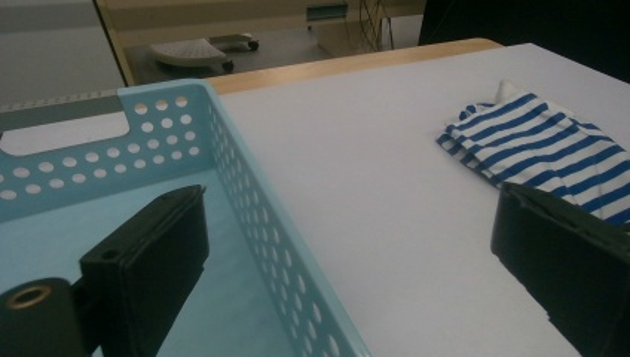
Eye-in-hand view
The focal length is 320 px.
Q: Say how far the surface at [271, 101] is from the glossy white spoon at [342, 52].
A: not found
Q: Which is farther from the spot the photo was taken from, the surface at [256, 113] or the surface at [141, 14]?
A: the surface at [141, 14]
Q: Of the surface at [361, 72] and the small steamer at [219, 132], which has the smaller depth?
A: small steamer not visible
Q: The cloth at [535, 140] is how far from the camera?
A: around 32.5 centimeters
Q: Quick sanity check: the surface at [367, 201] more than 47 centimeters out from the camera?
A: no
